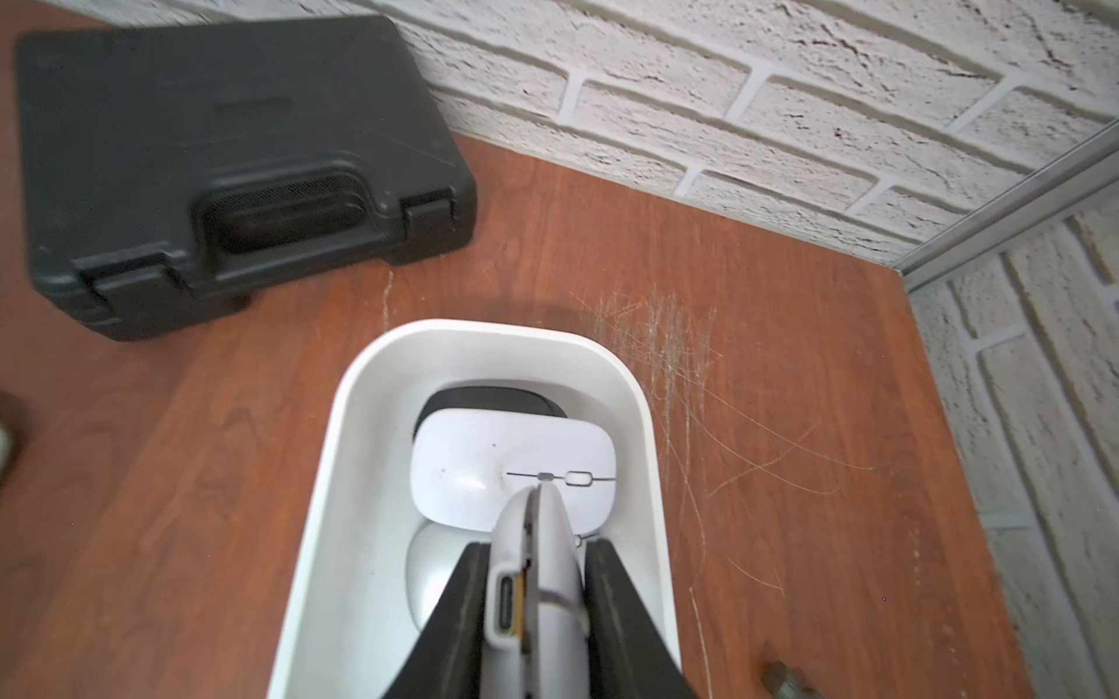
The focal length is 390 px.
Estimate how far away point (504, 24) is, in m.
0.319
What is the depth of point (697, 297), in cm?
35.9
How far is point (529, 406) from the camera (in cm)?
24.5
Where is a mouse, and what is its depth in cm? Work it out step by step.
Location: (484, 455)
Edges: (410, 464), (615, 481)
Apparent size = sqrt((615 - 410)^2 + (481 - 464)^2) = 206 px
Actual size: about 10.8 cm
Distance from the camera = focal length * actual size / apparent size = 390 * 10.8 / 206 = 20.4 cm
